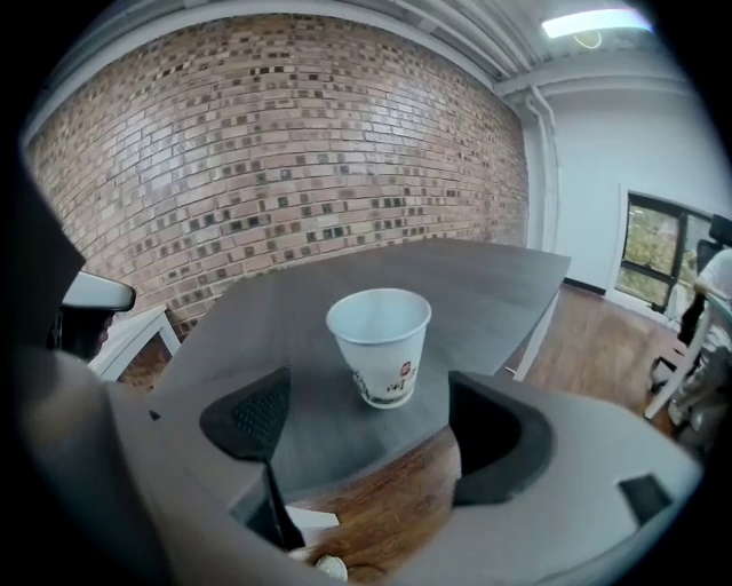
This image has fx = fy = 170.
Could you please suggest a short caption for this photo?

Gripper approaching a paper cup

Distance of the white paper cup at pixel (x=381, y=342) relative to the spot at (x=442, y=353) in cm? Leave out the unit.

13

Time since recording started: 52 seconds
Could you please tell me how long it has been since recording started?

It has been 52 seconds since recording started.

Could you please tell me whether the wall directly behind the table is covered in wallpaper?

No, the wall behind the table is brick.

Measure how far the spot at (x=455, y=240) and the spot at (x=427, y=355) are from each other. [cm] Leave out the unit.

88

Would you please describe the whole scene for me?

A gripper with black pads is open in front of a white paper cup standing on a dark grey table. Behind the table is a brick wall, and the floor is wooden. On the right, a person is sitting near a window, and a bright light hangs from the ceiling.

